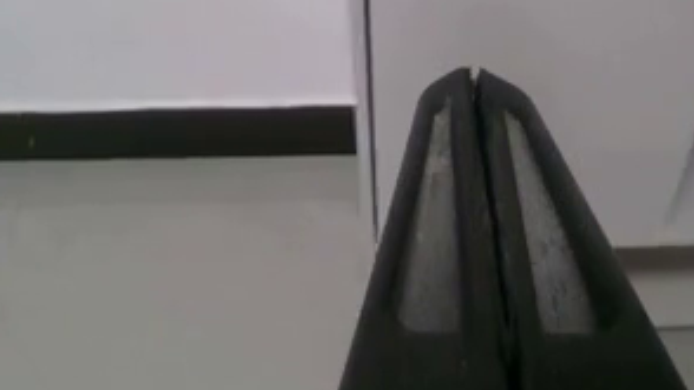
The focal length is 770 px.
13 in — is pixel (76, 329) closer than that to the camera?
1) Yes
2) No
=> 2)
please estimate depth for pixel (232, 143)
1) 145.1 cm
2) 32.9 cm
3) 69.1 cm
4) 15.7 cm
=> 3)
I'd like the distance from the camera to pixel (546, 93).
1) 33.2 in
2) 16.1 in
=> 2)
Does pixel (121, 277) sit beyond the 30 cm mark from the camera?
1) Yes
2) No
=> 1)
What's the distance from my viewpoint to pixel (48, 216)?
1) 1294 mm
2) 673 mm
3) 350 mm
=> 2)
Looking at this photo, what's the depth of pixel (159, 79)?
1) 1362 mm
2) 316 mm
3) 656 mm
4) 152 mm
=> 3)
